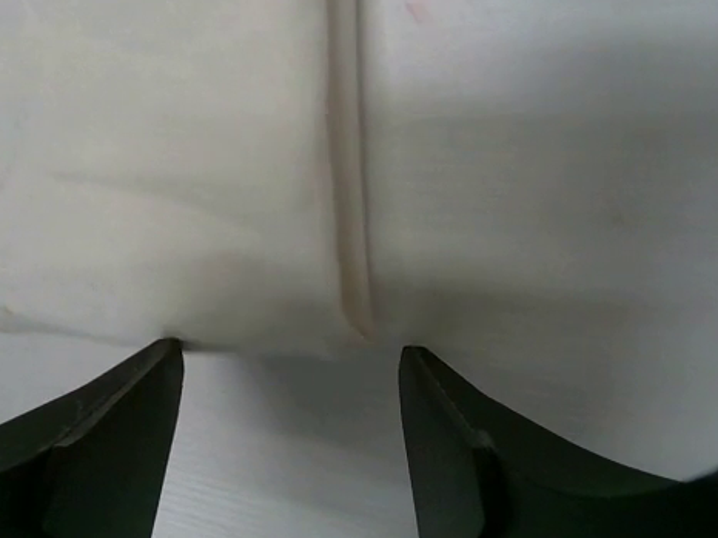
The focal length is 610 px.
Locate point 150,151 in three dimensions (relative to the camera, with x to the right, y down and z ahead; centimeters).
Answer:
(-5.1, -2.9, 14.5)

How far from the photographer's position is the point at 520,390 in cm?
14.1

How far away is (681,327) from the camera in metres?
0.124

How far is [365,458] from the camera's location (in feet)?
0.537

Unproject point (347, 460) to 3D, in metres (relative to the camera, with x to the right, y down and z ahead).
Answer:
(-0.003, 0.053, 0.166)

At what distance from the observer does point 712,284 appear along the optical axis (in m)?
0.119

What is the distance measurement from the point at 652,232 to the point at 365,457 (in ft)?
0.299

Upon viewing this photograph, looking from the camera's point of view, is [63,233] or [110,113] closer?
[110,113]

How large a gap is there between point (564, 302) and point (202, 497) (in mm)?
133

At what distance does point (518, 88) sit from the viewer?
116mm

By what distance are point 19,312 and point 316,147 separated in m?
0.119

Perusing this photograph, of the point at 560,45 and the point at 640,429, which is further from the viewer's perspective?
the point at 640,429

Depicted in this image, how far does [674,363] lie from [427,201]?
0.061 meters

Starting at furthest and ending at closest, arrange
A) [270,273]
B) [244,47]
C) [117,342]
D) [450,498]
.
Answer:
[117,342]
[270,273]
[244,47]
[450,498]

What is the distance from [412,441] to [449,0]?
9.5 cm

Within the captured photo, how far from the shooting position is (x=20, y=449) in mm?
78

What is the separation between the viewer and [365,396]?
0.155 metres

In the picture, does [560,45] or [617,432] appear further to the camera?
[617,432]

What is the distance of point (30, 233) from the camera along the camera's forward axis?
0.553ft

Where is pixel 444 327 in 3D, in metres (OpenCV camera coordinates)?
(0.019, 0.014, 0.140)

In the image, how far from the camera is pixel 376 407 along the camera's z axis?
0.155 metres

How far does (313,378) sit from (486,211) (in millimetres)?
64

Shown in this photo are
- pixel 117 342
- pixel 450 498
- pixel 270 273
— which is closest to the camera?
pixel 450 498
